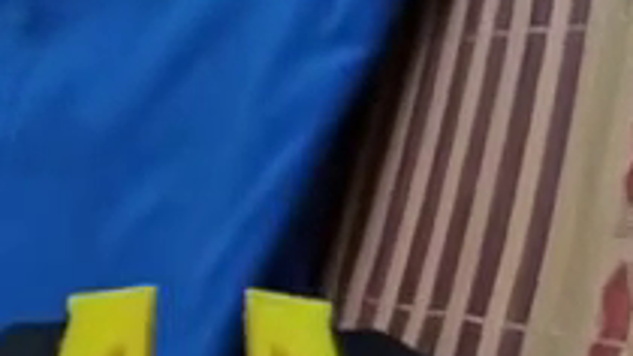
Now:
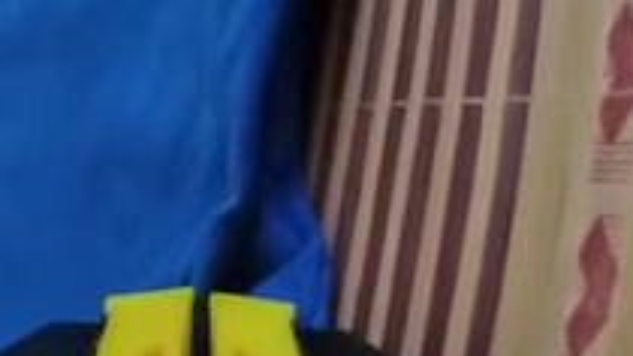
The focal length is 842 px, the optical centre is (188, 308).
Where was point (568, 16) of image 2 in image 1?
[569, 262]
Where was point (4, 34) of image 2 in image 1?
[3, 143]
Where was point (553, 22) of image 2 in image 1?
[553, 266]
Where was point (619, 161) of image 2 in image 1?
out of view
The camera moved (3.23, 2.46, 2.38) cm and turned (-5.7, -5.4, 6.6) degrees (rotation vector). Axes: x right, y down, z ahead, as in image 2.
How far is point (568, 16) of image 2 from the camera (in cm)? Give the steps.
Match in image 1: (569, 262)
Lens distortion: too large to triangulate
Estimated depth ~ 19.3 cm
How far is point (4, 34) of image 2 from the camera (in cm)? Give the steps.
Match in image 1: (3, 143)
Lens distortion: too large to triangulate
Estimated depth ~ 51.9 cm
